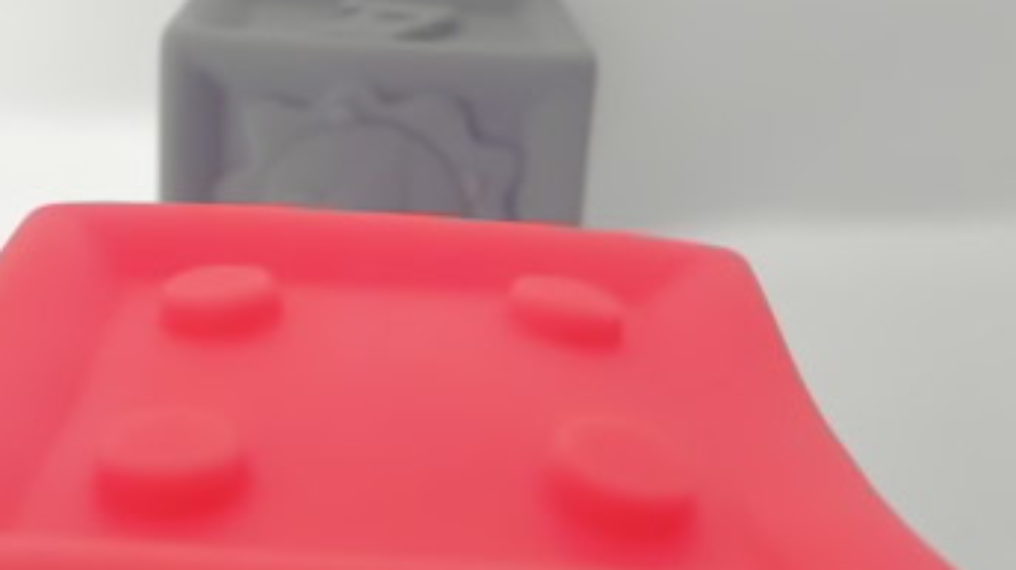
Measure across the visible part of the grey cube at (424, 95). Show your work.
Physical size ≈ 5.3 cm
Edges: (164, 81), (589, 105)
Size in the image = √((589 - 164)² + (105 - 81)²) = 426 px
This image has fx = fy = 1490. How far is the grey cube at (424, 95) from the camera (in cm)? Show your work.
Distance = focal length × physical size / size in the image = 1490 × 5.3 / 426 = 18.5 cm
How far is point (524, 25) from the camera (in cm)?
21.6
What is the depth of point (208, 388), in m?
0.081
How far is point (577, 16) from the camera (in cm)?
23.7
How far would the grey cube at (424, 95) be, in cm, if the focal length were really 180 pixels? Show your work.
Distance = focal length × physical size / size in the image = 180 × 5.3 / 426 = 2.2 cm
